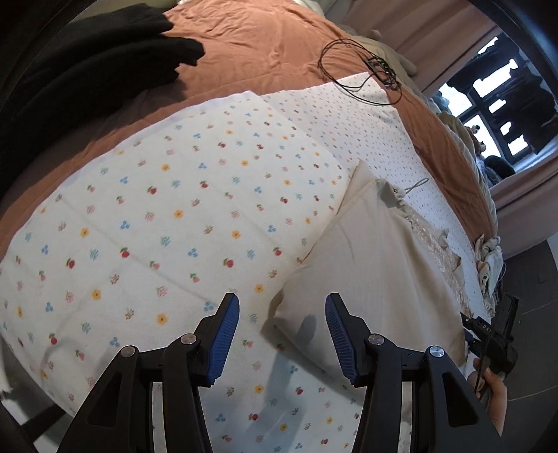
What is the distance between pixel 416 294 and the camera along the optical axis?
0.227 meters

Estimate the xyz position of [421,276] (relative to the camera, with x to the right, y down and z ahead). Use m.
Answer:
(0.198, 0.049, 0.252)

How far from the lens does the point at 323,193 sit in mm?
237

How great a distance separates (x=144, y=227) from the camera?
129mm

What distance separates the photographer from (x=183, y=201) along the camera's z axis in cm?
15.2

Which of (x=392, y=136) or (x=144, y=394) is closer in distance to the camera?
(x=144, y=394)

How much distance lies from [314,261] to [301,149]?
0.156 metres

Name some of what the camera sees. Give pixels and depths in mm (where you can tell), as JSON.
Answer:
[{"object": "floral sheet", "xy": [146, 195], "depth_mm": 137}, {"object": "black cable", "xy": [352, 66]}]

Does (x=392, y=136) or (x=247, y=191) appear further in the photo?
(x=392, y=136)

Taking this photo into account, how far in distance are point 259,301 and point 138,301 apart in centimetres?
8.6

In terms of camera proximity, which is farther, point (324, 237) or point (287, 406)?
point (324, 237)

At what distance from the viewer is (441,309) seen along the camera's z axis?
24.6 cm

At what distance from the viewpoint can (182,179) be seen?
0.157 metres

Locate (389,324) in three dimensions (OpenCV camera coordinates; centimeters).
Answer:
(11.5, 8.7, 19.2)

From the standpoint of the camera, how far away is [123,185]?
12.9 cm

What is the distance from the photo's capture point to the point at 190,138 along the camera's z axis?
175 mm

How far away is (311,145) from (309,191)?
0.086 meters

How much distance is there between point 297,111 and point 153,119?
219 millimetres
